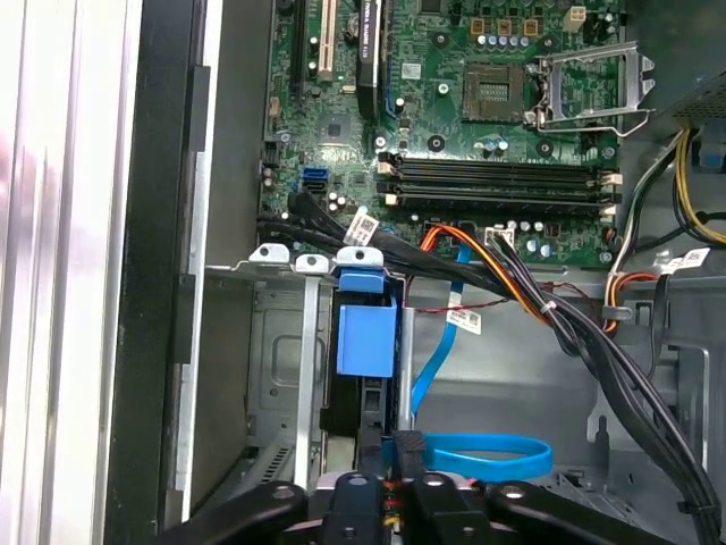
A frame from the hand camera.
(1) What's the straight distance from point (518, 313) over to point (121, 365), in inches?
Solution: 10.2 inches
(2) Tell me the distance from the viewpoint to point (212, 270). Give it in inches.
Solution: 6.7 inches
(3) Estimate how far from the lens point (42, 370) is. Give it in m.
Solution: 0.333 meters
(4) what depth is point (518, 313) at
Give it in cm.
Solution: 32.2 centimeters
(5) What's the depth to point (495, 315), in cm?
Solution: 32.2 centimeters
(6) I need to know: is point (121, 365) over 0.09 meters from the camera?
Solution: yes
